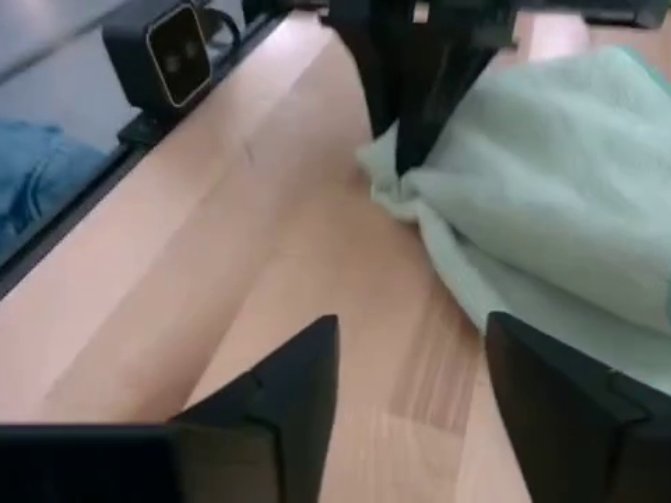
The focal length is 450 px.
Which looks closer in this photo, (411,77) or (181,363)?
(181,363)

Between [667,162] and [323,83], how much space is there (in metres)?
0.197

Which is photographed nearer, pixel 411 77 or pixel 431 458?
pixel 431 458

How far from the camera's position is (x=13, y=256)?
0.658 ft

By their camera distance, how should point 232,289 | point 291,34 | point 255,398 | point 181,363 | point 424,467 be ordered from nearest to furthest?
point 255,398 < point 424,467 < point 181,363 < point 232,289 < point 291,34

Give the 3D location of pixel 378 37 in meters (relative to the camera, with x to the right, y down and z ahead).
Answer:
(0.019, -0.093, 0.195)

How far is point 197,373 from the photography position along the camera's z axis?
163mm

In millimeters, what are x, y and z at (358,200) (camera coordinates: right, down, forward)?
(12, -25, 218)

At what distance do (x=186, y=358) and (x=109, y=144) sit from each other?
15.5 centimetres

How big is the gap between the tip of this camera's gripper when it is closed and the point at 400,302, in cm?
7.3

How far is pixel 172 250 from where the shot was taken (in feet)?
0.658

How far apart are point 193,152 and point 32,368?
125 mm

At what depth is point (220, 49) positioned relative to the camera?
311mm

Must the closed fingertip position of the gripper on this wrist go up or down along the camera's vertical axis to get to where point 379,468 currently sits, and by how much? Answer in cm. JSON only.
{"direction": "down", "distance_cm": 4.9}

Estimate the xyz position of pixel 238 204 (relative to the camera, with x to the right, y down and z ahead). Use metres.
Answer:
(-0.045, -0.022, 0.218)

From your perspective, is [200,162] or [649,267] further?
[200,162]

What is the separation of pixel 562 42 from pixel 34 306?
0.365m

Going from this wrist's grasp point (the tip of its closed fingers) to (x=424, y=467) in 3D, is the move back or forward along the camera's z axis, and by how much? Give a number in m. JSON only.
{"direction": "forward", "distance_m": 0.032}

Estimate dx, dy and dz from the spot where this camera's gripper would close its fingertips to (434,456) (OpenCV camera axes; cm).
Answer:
(1.3, 4.7, 3.4)

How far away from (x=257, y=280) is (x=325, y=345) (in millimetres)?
107

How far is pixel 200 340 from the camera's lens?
172mm

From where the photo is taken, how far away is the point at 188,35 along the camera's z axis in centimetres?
24.7

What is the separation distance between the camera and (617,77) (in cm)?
23.9

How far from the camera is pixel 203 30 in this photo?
0.258 metres

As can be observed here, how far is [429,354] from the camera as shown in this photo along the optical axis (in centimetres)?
16.6

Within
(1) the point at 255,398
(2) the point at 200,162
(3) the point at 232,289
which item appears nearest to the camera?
(1) the point at 255,398

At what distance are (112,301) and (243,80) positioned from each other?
0.168 m
